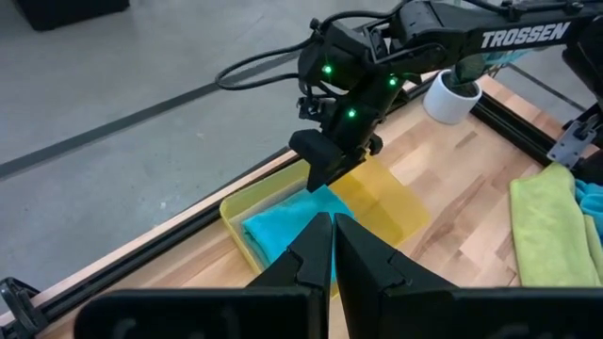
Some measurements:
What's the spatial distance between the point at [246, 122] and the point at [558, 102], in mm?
Looks like 2426 mm.
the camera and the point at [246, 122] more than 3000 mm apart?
no
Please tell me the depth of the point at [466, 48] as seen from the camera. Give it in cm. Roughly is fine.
Roughly 34 cm.
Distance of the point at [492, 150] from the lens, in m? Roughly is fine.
Close to 0.65 m.
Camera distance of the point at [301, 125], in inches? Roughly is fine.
I'd say 69 in.
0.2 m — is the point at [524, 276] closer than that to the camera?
no
